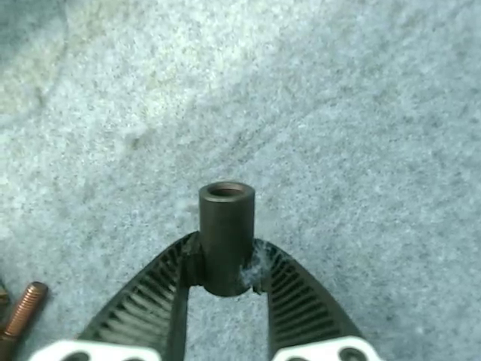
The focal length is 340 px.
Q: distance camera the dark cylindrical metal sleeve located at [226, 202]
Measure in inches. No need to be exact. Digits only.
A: 4
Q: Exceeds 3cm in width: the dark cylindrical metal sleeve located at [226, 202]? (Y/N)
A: N.
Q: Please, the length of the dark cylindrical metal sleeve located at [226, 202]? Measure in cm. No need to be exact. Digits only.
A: 4
